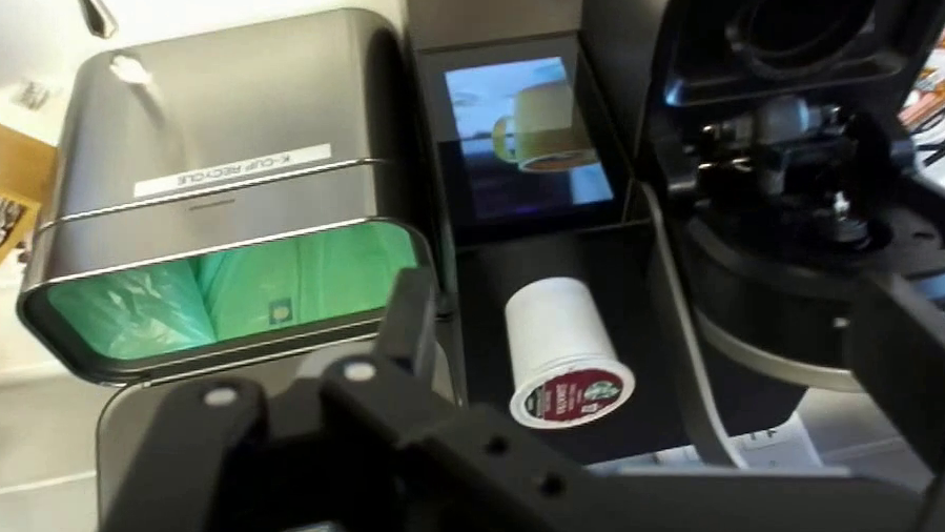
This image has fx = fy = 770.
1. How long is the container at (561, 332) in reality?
around 6.2 centimetres
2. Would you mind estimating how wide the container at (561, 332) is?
around 4.1 centimetres
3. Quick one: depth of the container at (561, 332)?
around 29.7 centimetres
